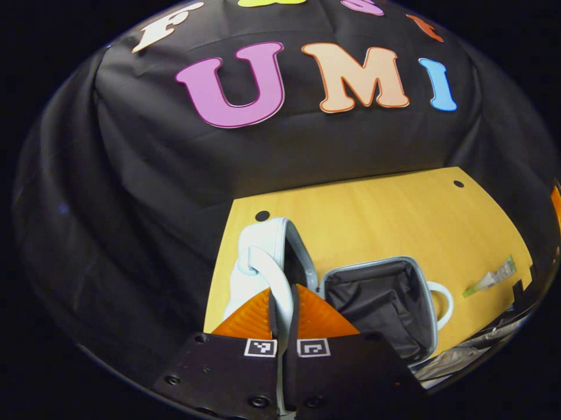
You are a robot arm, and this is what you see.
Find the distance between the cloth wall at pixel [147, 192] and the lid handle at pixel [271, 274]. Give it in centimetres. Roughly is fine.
69
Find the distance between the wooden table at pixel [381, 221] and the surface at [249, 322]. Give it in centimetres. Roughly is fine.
49
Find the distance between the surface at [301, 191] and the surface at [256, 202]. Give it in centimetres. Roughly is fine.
17
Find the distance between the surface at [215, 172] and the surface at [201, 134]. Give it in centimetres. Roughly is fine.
17
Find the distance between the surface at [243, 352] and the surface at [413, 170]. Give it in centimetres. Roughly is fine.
77
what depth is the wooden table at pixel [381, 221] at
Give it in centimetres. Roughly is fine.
47
